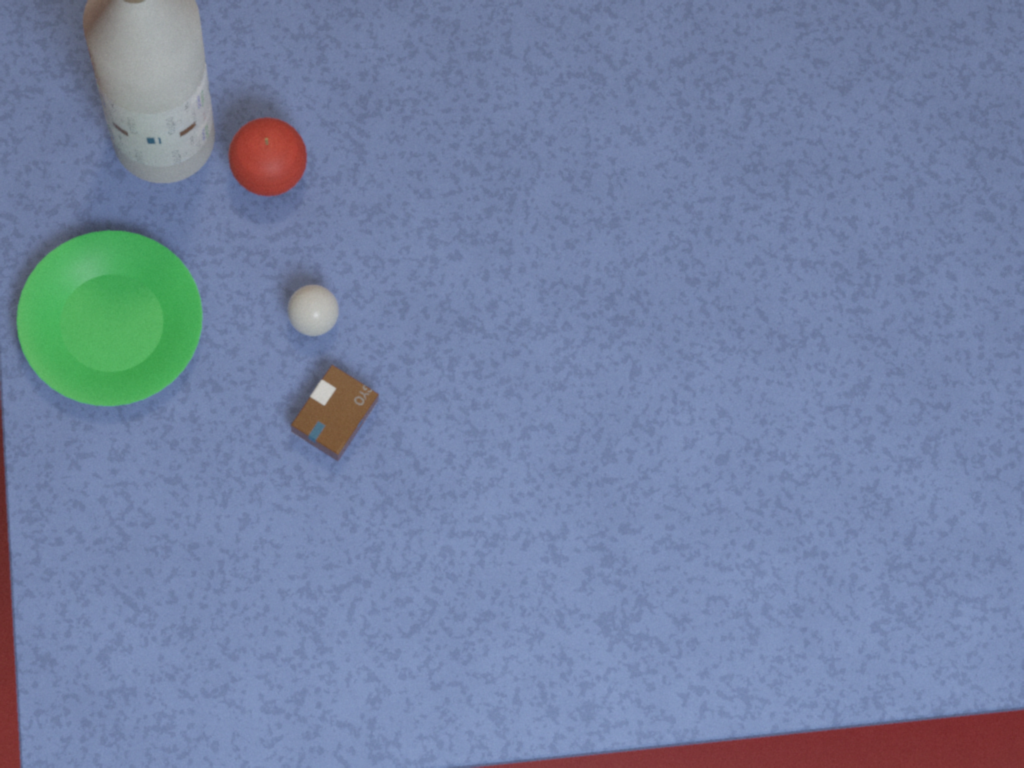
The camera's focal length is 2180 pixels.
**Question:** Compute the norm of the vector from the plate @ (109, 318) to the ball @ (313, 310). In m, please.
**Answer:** Roughly 0.17 meters.

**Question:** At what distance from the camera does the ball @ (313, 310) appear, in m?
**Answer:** Roughly 1.80 meters.

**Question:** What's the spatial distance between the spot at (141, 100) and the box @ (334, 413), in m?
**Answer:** Roughly 0.30 meters.

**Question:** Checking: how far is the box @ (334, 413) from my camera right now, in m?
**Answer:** Roughly 1.80 meters.

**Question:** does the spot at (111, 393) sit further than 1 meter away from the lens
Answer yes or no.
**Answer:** Yes.

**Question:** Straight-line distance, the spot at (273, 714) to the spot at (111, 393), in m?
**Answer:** Roughly 0.30 meters.

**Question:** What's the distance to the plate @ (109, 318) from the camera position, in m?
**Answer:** Roughly 1.83 meters.

